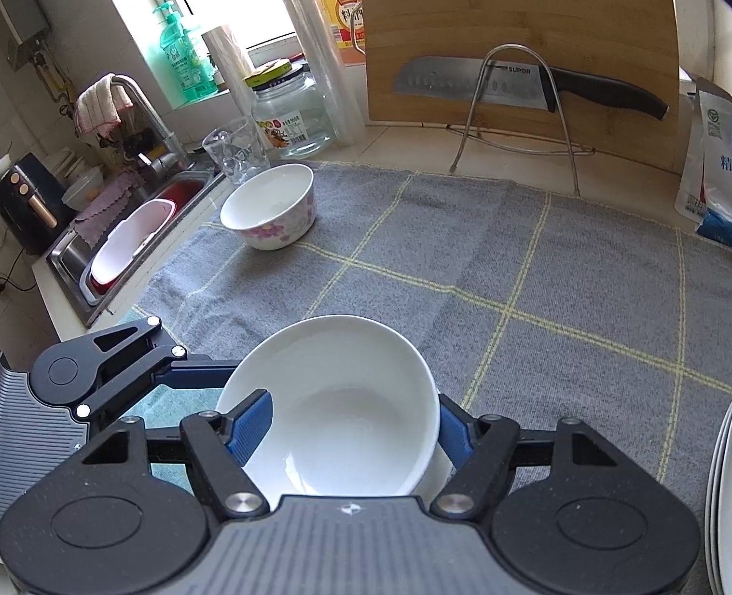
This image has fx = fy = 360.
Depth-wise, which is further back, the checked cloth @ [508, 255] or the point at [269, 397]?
The checked cloth @ [508, 255].

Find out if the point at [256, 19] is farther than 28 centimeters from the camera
Yes.

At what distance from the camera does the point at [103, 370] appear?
15.1 centimeters.

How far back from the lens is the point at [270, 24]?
60.5 centimeters.

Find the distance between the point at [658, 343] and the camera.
20.4 centimeters.

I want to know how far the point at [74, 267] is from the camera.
76.7 centimeters.

